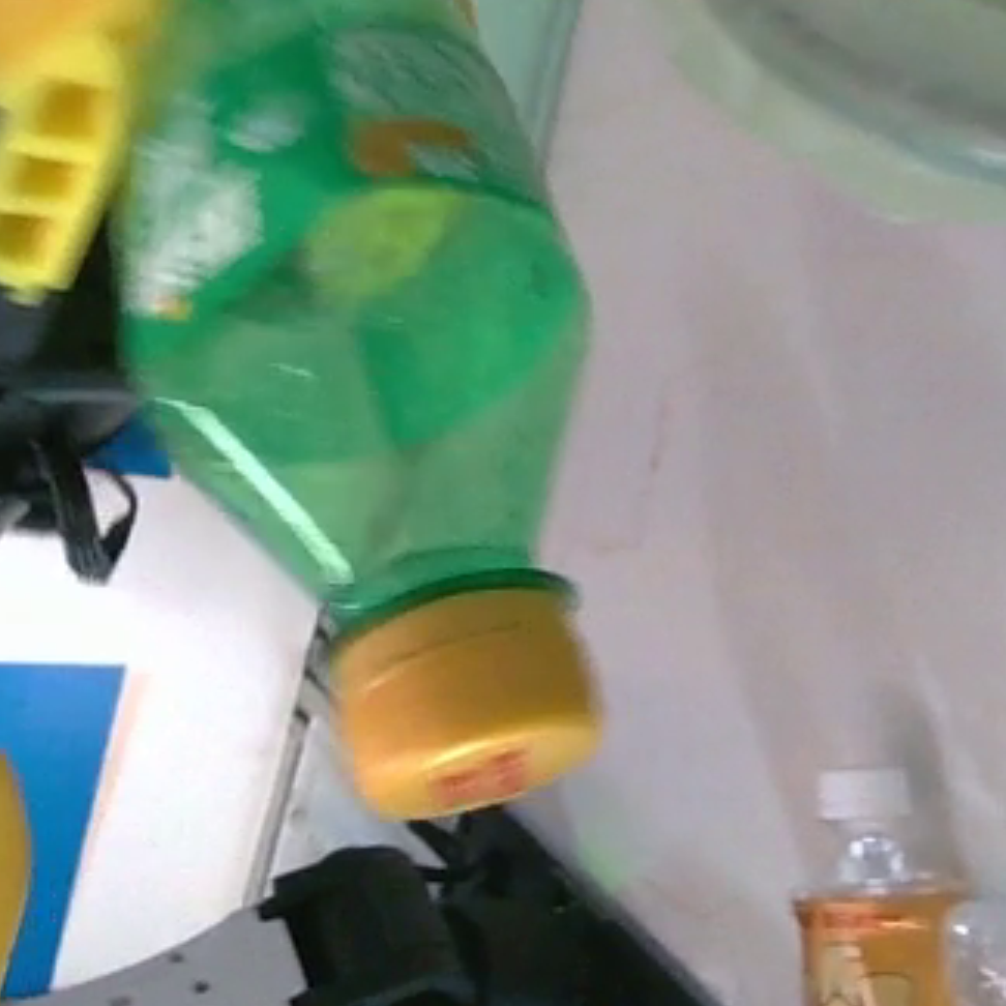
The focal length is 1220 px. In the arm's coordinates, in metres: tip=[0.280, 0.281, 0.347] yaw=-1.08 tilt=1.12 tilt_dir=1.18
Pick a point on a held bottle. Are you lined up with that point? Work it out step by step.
Held bottle: pixel (349, 284)
Going straight down, the gripper lands: right of the picture
Error right in the picture ~ -0.041 m
Error up in the picture ~ 0.058 m
Picture right, in the arm's axes = (cos(yaw), sin(yaw)) = (cos(-1.08), sin(-1.08)) = (0.471, -0.882)
Picture up, in the arm's axes = (-sin(yaw), cos(yaw)) = (0.882, 0.471)
Move = error right * picture right + error up * picture up = -0.041 * (0.471, -0.882) + 0.058 * (0.882, 0.471) = (0.032, 0.063) m
Goal = tip + move = (0.280, 0.281) + (0.032, 0.063) = (0.312, 0.344) m
Length of the move = sqrt(0.032**2 + 0.063**2) = 0.071 m
Lined up (within 0.02 m)? 0.071 >= 0.02, so no
